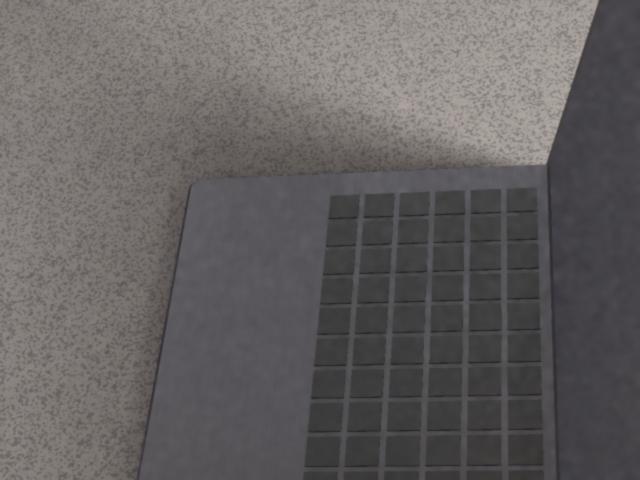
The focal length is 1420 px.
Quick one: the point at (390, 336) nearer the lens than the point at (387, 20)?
yes

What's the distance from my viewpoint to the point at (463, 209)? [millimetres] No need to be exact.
750 mm

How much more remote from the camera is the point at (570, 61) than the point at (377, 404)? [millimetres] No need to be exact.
145 mm

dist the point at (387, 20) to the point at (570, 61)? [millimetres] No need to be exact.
118 mm

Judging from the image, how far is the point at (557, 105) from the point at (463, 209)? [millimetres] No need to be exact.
101 mm

